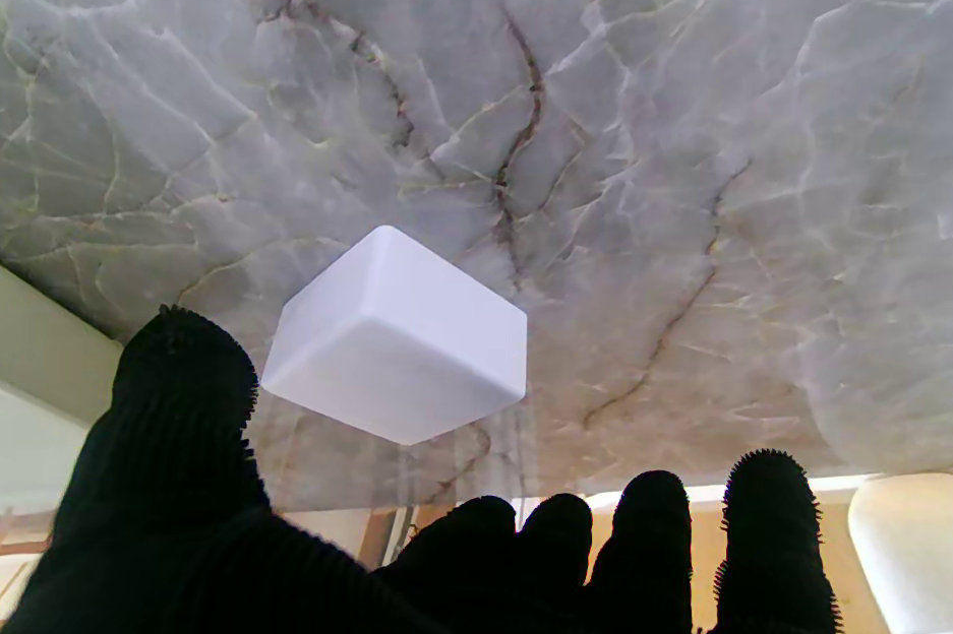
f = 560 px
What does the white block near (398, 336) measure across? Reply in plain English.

To fit around the white block near (398, 336), the fingers should spread 7.6 cm.

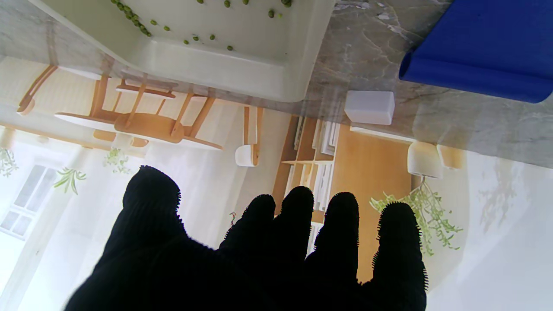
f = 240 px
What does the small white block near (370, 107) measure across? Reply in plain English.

To fit around the small white block near (370, 107), the fingers should spread 6.3 cm.

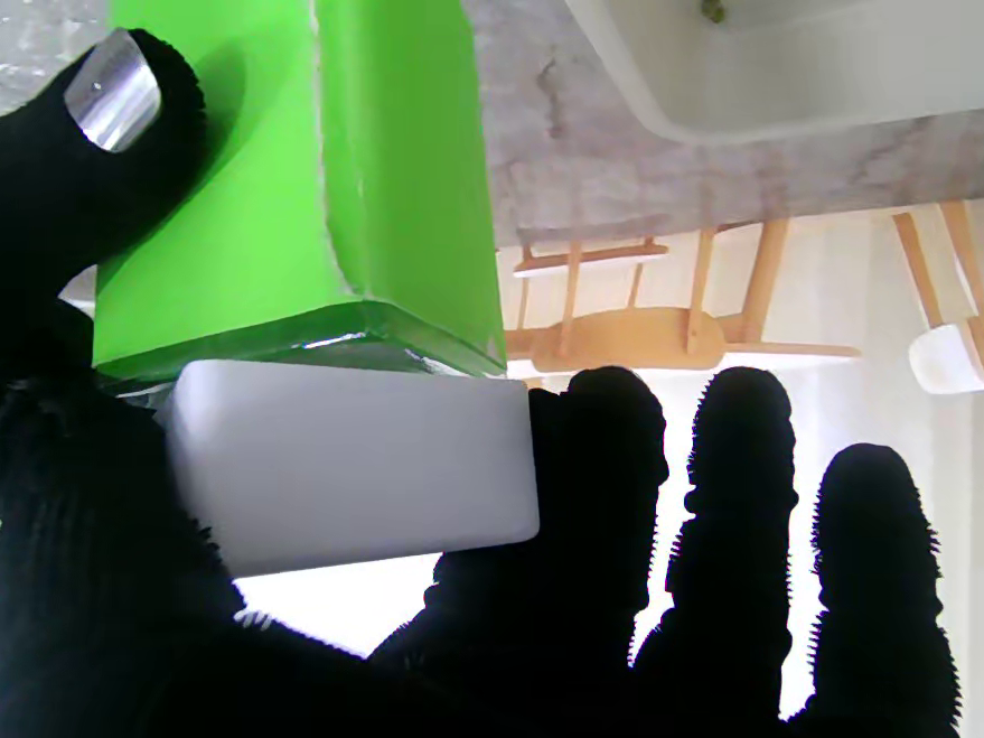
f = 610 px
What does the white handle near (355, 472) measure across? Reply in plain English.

To fit around the white handle near (355, 472), the fingers should spread 2.6 cm.

